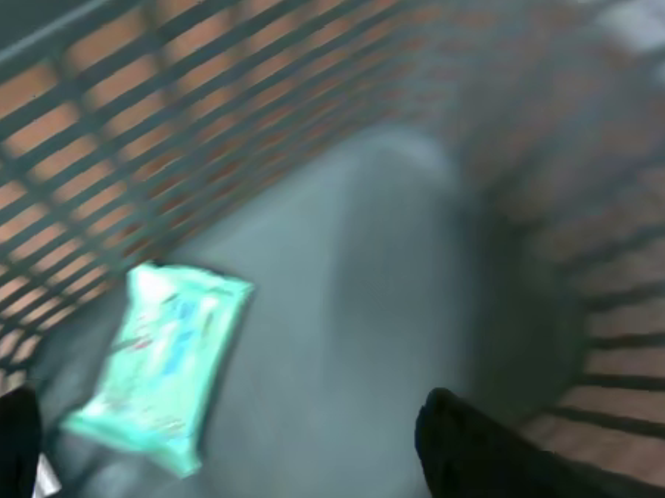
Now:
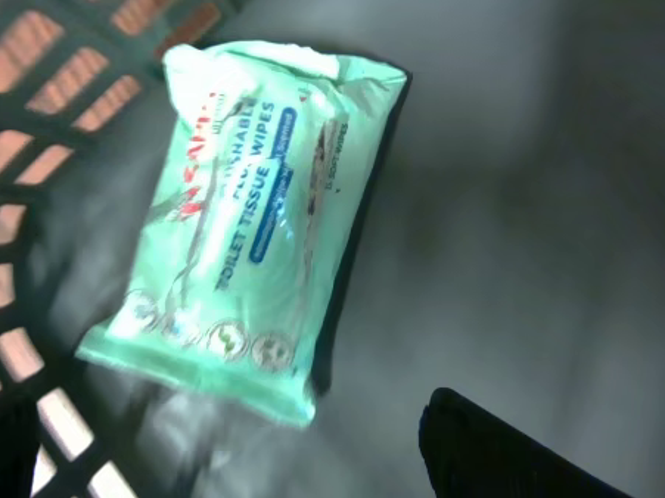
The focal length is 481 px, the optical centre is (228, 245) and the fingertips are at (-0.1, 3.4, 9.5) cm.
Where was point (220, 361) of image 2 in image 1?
[145, 430]
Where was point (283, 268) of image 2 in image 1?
[186, 380]
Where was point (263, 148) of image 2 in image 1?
[180, 318]
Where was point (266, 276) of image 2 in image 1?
[178, 383]
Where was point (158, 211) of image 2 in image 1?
[118, 347]
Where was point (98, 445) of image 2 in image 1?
[61, 491]
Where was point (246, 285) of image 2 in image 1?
[166, 387]
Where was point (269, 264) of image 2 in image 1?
[180, 377]
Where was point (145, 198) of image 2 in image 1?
[106, 342]
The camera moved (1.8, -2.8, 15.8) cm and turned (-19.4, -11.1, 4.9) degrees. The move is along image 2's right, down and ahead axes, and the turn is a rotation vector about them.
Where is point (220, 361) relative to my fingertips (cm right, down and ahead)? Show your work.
Match in image 1: (145, 430)
Lens distortion: small
Without the rotation = (145, 430) rotated by (19.4, 11.1, -4.9) degrees = (250, 259)
Disparity in y = 259 - 361 = -102 px
Pixels from centre = 259 - 245 = 14 px
Depth = (focal length * move down - pixels from centre * move ahead) / disparity = (481 * (-2.8) - 14 * 15.8) / (-102) = (-1346.8 - 221.2) / (-102) = -1568 / (-102) = 15.4 cm
Right of the camera = (x - centre x) * depth / focal length = (220 - 228) * 15.4 / 481 = -0.3 cm
Down from the camera = (y - centre y) * depth / focal length = (361 - 245) * 15.4 / 481 = 3.7 cm
From the fingertips = (right, down, depth) - fingertips = (-0.3, 3.7, 15.4) - (-0.1, 3.4, 9.5) = (-0.2, 0.3, 5.9) cm
Would closing now pinch that exact spot? no
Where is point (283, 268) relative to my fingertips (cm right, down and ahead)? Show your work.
Match in image 1: (186, 380)
Lens distortion: small
Without the rotation = (186, 380) rotated by (19.4, 11.1, -4.9) degrees = (285, 213)
Disparity in y = 213 - 268 = -55 px
Pixels from centre = 213 - 245 = -32 px
Depth = (focal length * move down - pixels from centre * move ahead) / disparity = (481 * (-2.8) - (-32) * 15.8) / (-55) = (-1346.8 - (-505.6)) / (-55) = -841.2 / (-55) = 15.3 cm
Right of the camera = (x - centre x) * depth / focal length = (283 - 228) * 15.3 / 481 = 1.7 cm
Down from the camera = (y - centre y) * depth / focal length = (268 - 245) * 15.3 / 481 = 0.7 cm
From the fingertips = (right, down, depth) - fingertips = (1.7, 0.7, 15.3) - (-0.1, 3.4, 9.5) = (1.8, -2.7, 5.8) cm
Would closing now pinch that exact spot? no
